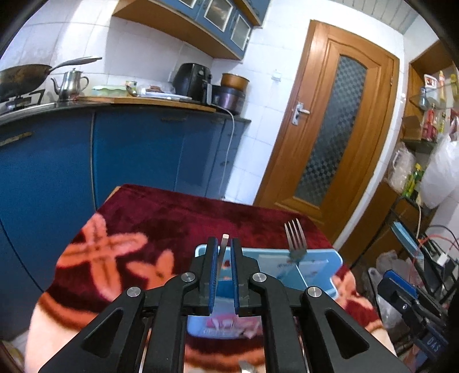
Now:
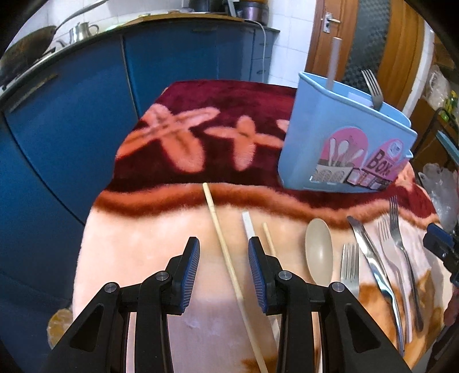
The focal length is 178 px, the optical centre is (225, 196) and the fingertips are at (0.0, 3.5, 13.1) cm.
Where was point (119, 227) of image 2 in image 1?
[55, 330]
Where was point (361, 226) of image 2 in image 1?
[252, 369]
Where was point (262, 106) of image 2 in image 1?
[191, 237]
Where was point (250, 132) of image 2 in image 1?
[166, 272]
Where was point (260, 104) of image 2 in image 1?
[190, 233]
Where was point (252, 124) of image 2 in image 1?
[171, 262]
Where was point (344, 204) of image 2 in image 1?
[239, 350]
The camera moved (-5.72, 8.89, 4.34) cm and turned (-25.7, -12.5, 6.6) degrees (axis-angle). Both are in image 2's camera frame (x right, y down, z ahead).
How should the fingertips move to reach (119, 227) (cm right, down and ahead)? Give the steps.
Match in image 1: (55, 330)
Lens distortion: too large to triangulate
Depth ≈ 13.9 cm
Right of the camera ≈ -9.6 cm
Down from the camera ≈ 2.8 cm
Offset = (right, down, depth) − fingertips = (-9.6, 2.8, 13.9) − (0.0, 3.5, 13.1) = (-9.6, -0.7, 0.8) cm
Would closing now pinch that exact spot? no
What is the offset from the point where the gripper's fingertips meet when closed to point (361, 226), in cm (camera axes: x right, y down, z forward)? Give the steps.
Match in image 1: (252, 369)
Lens distortion: too large to triangulate
Depth ≈ 14.5 cm
Right of the camera ≈ 14.2 cm
Down from the camera ≈ 3.2 cm
Offset = (right, down, depth) − fingertips = (14.2, 3.2, 14.5) − (0.0, 3.5, 13.1) = (14.2, -0.3, 1.4) cm
Would closing now pinch that exact spot? no
